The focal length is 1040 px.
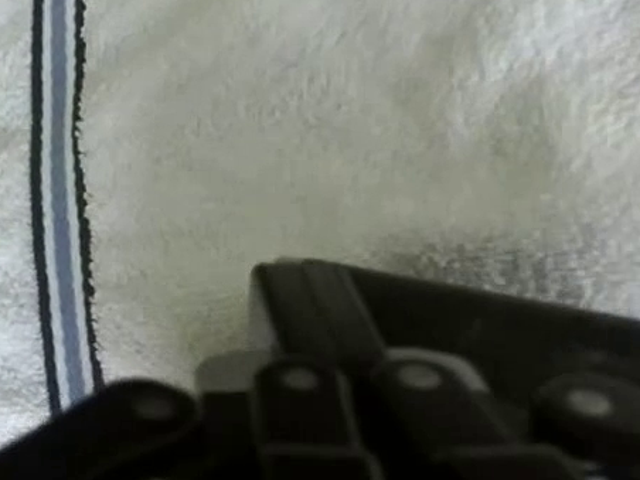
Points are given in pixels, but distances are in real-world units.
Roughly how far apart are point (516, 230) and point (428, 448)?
12.0cm

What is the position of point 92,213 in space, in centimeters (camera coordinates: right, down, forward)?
(-5.9, -0.7, 26.3)

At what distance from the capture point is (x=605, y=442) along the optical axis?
0.407ft

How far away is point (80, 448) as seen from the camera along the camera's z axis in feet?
0.36

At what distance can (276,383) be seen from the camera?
0.425ft

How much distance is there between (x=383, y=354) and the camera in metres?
0.14

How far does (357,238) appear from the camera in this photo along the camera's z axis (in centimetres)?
24.2

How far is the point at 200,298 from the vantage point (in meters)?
0.25

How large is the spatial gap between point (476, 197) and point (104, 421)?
135 millimetres

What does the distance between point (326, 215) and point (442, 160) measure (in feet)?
0.09

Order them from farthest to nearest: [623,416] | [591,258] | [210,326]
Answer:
[210,326] → [591,258] → [623,416]

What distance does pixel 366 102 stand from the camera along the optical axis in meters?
0.24

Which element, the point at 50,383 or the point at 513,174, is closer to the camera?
the point at 513,174

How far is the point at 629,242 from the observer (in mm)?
225

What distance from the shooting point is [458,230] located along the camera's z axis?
9.28 inches

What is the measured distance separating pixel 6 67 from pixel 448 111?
0.12 meters

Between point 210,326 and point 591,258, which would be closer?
point 591,258

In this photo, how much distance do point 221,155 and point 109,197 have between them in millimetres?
32

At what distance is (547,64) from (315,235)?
62 mm

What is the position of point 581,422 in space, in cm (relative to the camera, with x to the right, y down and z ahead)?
(2.9, 2.1, 12.6)

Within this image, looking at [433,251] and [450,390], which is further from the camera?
[433,251]

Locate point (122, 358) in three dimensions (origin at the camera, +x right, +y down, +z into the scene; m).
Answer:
(-0.049, 0.030, 0.256)

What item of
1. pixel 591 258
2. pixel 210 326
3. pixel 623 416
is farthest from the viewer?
pixel 210 326
